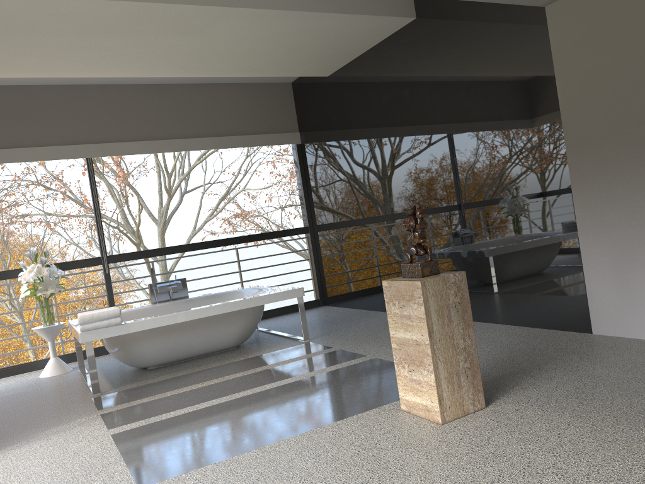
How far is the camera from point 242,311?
16.9 ft

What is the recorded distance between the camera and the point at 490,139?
14.8ft

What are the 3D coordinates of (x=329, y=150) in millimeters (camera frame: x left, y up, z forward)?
(-80, 1039, 6792)

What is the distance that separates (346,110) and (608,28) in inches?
126

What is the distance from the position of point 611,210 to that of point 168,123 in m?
4.89

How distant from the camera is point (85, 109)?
20.3 feet

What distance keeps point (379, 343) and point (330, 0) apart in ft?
9.49

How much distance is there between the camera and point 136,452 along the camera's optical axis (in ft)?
9.61

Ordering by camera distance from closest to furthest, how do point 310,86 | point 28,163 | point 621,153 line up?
point 621,153 < point 310,86 < point 28,163

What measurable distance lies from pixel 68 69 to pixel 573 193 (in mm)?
4377

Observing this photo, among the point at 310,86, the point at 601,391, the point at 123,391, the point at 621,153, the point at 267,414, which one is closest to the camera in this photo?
the point at 601,391

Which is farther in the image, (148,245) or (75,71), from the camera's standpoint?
(148,245)

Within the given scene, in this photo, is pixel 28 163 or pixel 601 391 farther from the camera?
pixel 28 163

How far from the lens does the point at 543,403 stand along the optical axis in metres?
2.76

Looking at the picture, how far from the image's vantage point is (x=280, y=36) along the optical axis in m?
5.02

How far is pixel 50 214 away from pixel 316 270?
47.9 feet

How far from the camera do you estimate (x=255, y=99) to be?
23.5ft

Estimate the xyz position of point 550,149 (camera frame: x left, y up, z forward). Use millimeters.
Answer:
(-1639, 624, 4021)

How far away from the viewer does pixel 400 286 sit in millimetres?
2805

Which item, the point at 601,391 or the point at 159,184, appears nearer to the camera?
the point at 601,391

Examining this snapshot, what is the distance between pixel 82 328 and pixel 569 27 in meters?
4.13

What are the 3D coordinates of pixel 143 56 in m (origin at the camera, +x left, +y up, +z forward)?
(1.60, 1.61, 5.00)

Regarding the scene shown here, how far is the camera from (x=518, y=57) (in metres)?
4.15
